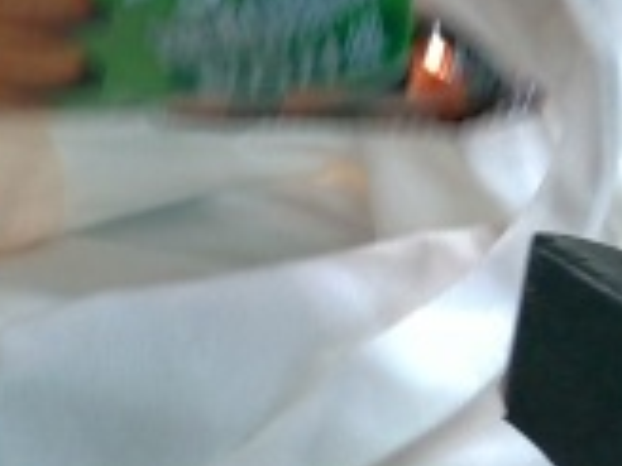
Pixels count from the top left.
The surface at [555, 111] is less than 100 millimetres from camera, true?
Answer:
No.
From where this photo was taken, how far away is the tote bag at [191, 346]? Tell me briefly.
Answer:
It's 182 millimetres away.
Need the camera-distance difference: the surface at [47, 255] minus the surface at [305, 441]. Tell me briefly.
Answer:
Around 126 millimetres, I think.
Length of the straight line joining the tote bag at [191, 346] and the surface at [331, 392]? Tell me briefly.
Answer:
Around 32 millimetres.
Estimate the camera's range to the surface at [582, 123]. Tell me briefly.
Answer:
The camera is 187 millimetres from the surface at [582, 123].
